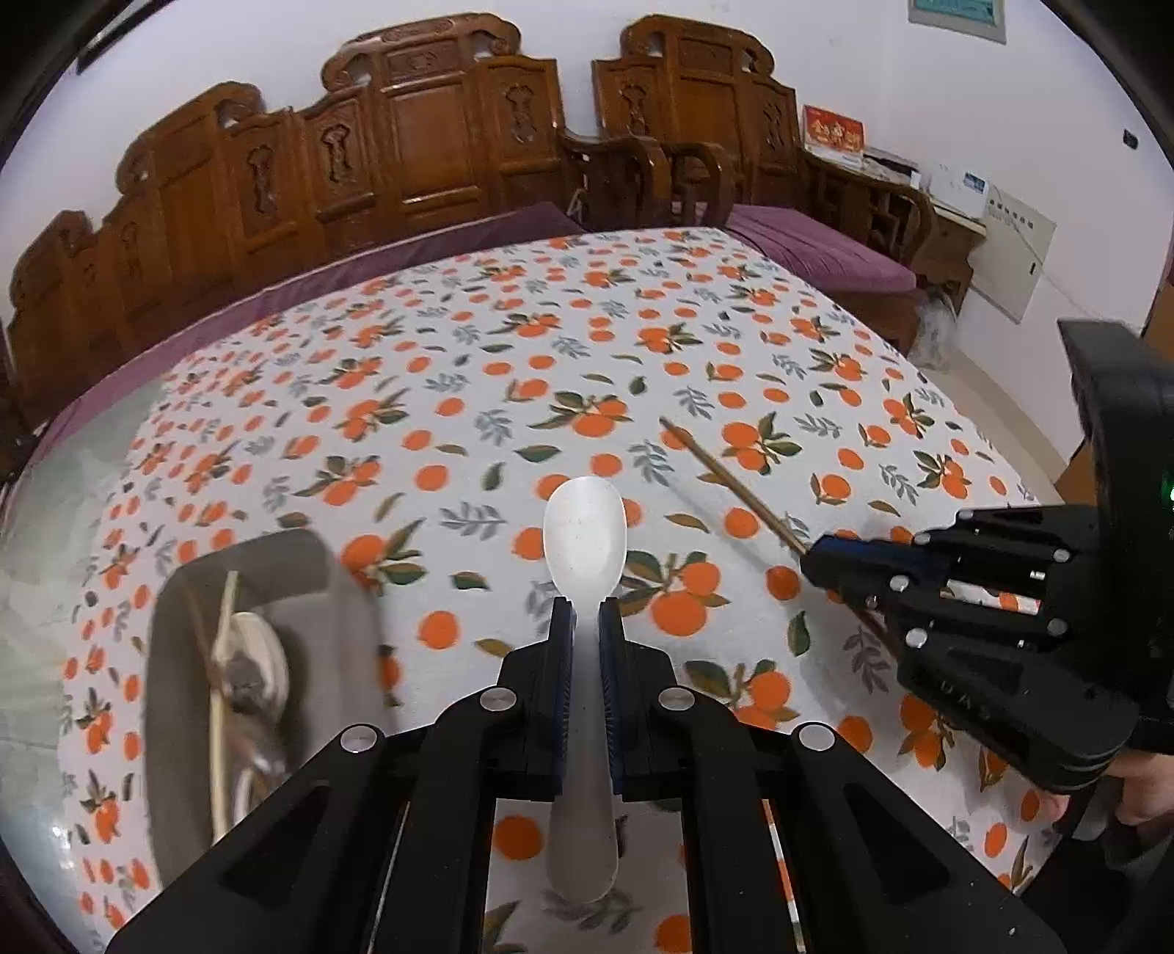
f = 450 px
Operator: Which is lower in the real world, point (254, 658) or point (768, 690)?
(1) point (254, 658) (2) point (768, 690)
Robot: 2
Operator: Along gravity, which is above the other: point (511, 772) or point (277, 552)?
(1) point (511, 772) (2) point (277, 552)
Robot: 1
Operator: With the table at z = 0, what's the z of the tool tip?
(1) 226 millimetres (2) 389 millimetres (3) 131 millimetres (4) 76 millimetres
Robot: 4
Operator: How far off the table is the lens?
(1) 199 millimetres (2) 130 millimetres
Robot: 1
